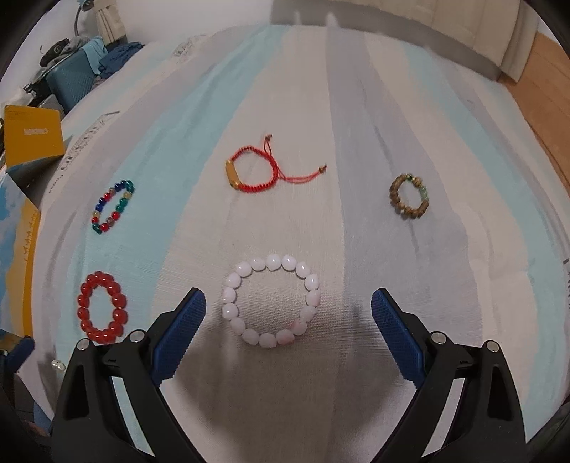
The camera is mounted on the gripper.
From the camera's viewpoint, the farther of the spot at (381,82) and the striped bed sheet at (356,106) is the spot at (381,82).
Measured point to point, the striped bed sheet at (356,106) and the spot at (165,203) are 31.7 centimeters apart.
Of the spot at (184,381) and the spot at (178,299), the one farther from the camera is the spot at (178,299).
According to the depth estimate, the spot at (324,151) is 24.0 centimeters from the camera.
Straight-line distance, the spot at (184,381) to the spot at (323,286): 13.3 centimeters.
